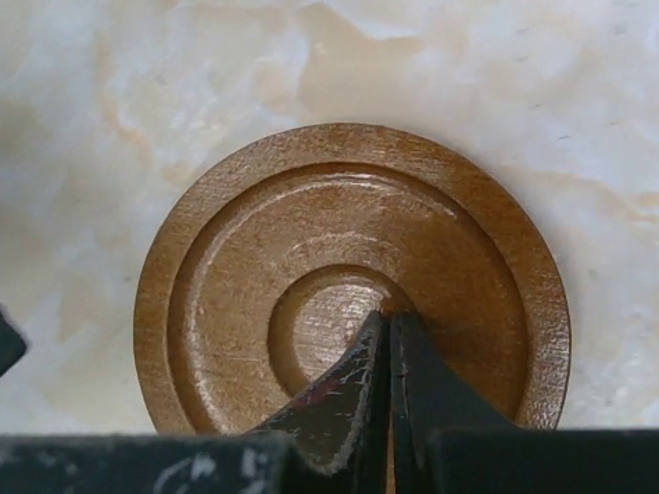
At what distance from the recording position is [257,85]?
15.6 centimetres

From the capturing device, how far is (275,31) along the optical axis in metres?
0.153

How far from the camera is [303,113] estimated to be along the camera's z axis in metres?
0.154

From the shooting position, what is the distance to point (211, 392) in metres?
0.164

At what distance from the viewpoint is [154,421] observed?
167mm

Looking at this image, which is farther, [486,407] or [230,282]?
[230,282]

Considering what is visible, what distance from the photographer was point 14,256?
0.178 m

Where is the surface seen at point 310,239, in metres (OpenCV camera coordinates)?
(-0.004, -0.002, 0.154)

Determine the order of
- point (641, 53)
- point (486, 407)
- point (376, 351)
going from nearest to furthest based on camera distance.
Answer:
point (486, 407)
point (376, 351)
point (641, 53)

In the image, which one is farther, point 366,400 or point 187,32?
point 187,32

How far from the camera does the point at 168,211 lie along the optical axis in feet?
0.544

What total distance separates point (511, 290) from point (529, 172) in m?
0.029

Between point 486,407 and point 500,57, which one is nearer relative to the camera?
point 486,407

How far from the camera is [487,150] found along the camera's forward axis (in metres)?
0.145

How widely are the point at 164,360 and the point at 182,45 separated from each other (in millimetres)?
82

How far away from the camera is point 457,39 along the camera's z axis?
14.3cm

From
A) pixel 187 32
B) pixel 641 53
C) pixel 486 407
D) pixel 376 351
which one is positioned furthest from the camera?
pixel 187 32

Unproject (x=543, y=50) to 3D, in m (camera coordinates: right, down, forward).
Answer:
(0.052, -0.048, 0.139)

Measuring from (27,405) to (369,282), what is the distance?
0.107 meters

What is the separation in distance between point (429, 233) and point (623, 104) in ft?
0.185

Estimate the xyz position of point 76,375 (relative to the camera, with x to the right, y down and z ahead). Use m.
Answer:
(-0.069, 0.036, 0.178)

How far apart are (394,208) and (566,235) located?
0.142 feet
